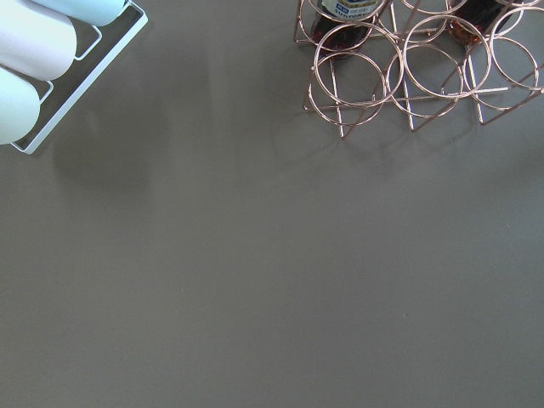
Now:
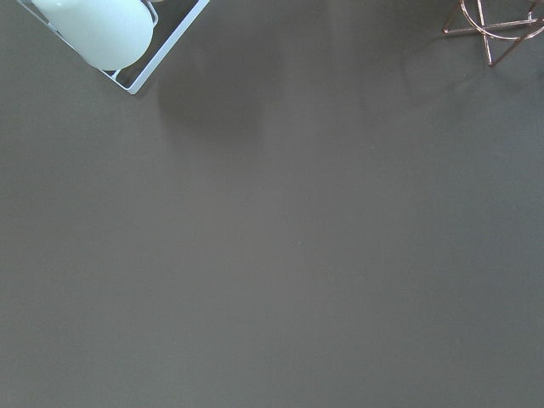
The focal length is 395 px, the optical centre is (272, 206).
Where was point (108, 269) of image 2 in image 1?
[4, 318]
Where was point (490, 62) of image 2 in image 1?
[342, 135]
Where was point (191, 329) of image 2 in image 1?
[83, 371]
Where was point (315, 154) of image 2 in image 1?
[197, 211]
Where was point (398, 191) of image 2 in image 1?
[267, 243]
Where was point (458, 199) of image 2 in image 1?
[316, 249]
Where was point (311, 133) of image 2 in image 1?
[193, 193]
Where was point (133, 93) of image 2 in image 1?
[29, 153]
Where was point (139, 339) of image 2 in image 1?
[34, 382]
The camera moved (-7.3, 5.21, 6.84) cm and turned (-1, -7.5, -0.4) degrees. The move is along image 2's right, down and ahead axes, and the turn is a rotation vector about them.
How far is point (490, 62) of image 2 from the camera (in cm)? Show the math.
Match in image 1: (342, 135)
Lens distortion: small
Corrected for the turn = (342, 135) rotated by (1, 7.5, 0.4) degrees = (398, 126)
Shift in x = 398 - 490 = -92 px
Pixels from centre = 398 - 272 = 126 px
Depth = (focal length · move right - pixels from centre · move ahead) / shift = (395 · (-7.3) - 126 · 6.84) / (-92) = (-2883.5 - 861.84) / (-92) = -3745.34 / (-92) = 40.7 cm
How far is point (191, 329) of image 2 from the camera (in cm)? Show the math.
Match in image 1: (83, 371)
Lens distortion: small
Corrected for the turn = (83, 371) rotated by (1, 7.5, 0.4) degrees = (143, 354)
Shift in x = 143 - 191 = -48 px
Pixels from centre = 143 - 272 = -129 px
Depth = (focal length · move right - pixels from centre · move ahead) / shift = (395 · (-7.3) - (-129) · 6.84) / (-48) = (-2883.5 - (-882.36)) / (-48) = -2001.14 / (-48) = 41.7 cm
